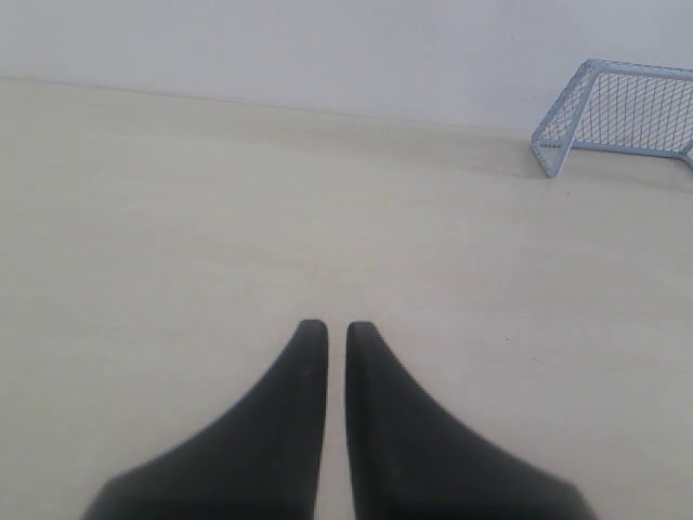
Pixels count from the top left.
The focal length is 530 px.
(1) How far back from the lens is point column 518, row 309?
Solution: approx. 39.4 cm
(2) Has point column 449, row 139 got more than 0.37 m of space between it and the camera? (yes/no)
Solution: yes
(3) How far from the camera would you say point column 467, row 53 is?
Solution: approx. 62.9 cm
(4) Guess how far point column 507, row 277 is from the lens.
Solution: approx. 42.5 cm
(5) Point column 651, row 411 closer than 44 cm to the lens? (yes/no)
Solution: yes
